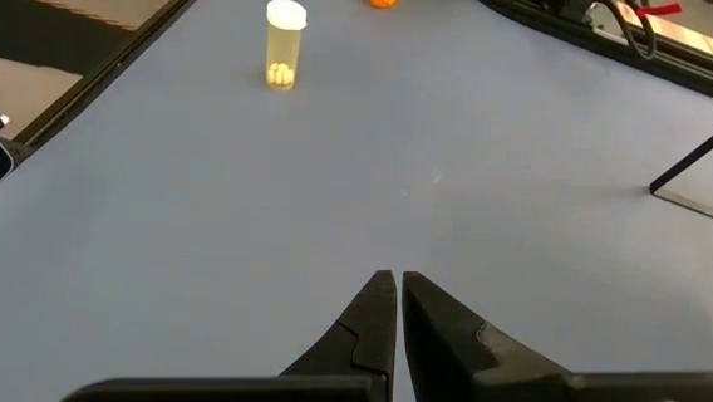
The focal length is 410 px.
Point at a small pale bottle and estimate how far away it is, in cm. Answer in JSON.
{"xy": [279, 24], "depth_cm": 27.9}
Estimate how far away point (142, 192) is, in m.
0.247
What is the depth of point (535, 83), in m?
0.422
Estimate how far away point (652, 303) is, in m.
0.295
